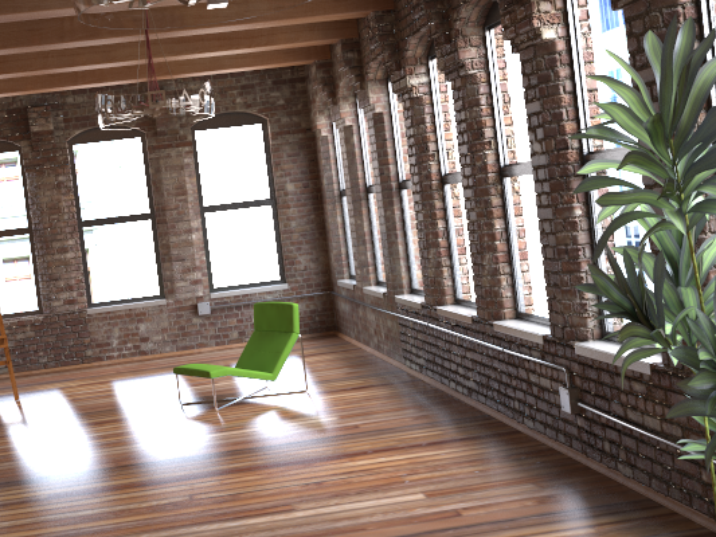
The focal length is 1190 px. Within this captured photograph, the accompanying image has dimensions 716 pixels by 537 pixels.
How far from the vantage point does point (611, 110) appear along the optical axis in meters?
3.77

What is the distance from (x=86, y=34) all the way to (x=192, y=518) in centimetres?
437

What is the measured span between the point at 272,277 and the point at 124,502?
767 centimetres

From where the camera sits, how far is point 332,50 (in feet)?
40.8

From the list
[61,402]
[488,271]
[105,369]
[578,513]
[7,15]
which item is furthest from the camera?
[105,369]

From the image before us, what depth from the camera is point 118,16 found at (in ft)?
13.0

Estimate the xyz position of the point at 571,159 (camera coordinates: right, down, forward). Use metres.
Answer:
(1.19, -0.61, 6.79)

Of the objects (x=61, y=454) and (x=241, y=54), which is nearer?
(x=61, y=454)

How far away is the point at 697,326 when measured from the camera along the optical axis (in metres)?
3.87

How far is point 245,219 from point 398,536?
902cm

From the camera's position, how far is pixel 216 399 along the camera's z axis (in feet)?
34.6

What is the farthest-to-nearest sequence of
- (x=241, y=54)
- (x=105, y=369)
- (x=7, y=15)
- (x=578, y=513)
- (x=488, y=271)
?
(x=105, y=369) → (x=241, y=54) → (x=488, y=271) → (x=7, y=15) → (x=578, y=513)

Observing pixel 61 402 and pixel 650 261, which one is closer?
pixel 650 261

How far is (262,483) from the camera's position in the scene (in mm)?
7170

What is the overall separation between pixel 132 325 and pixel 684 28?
11016 millimetres

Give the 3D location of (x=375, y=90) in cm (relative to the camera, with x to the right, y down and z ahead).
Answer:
(16, -165, 1105)

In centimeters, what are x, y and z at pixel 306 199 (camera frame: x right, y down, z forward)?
(-62, -84, 1448)

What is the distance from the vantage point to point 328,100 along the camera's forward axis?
12.7 metres

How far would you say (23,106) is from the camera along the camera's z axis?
13715 mm

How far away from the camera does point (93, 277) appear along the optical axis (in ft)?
46.5

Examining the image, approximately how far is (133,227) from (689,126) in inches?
436

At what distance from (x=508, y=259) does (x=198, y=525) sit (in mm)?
3042

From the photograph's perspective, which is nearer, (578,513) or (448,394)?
(578,513)
